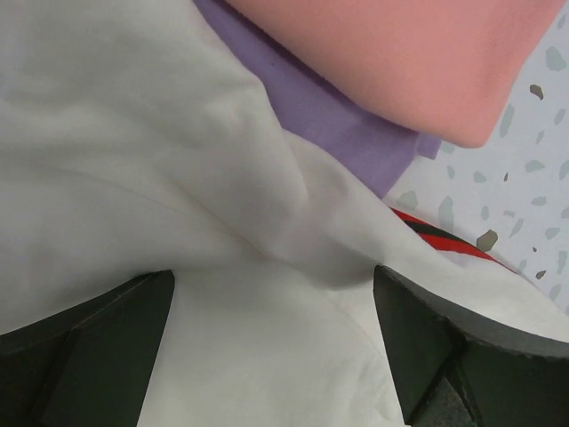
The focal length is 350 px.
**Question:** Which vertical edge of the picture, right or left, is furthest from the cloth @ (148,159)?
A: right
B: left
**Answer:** A

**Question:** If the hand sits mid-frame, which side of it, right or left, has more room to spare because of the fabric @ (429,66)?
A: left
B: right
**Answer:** A

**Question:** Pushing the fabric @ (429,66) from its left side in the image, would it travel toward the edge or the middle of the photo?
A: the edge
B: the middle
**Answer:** A

